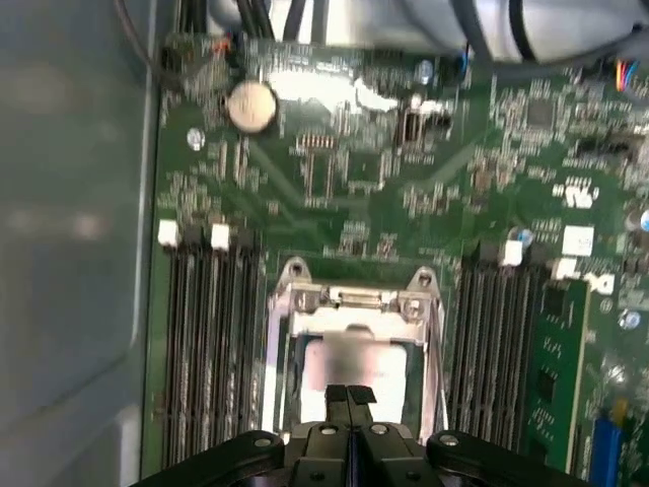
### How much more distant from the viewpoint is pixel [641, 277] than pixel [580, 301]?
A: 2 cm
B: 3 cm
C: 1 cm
B

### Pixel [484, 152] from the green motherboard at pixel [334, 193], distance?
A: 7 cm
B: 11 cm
A

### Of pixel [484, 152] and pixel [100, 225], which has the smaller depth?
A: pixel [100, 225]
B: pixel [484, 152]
A

